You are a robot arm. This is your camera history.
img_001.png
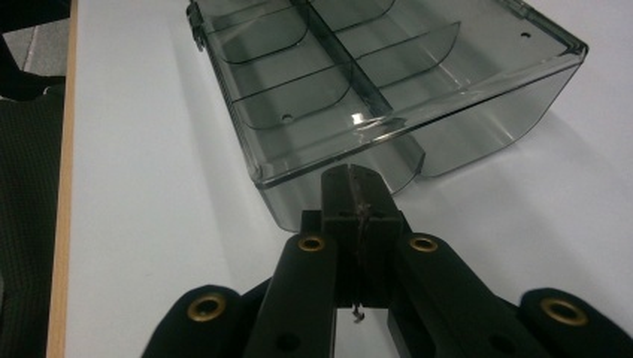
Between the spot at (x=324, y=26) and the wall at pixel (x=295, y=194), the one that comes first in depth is the wall at pixel (x=295, y=194).
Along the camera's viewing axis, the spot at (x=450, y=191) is 14.0 centimetres out.
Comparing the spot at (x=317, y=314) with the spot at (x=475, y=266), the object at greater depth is the spot at (x=475, y=266).
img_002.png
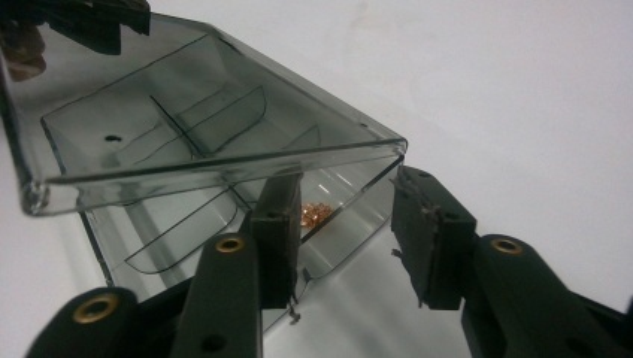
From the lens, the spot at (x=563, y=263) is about 14.3 centimetres away.
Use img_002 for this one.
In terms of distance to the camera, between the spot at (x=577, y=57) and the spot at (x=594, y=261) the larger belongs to the spot at (x=577, y=57).
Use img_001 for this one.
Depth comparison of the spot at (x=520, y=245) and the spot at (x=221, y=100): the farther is the spot at (x=221, y=100).
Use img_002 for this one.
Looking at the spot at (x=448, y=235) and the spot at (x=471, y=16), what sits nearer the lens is the spot at (x=448, y=235).
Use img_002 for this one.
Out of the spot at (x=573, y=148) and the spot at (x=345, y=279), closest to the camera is the spot at (x=345, y=279).
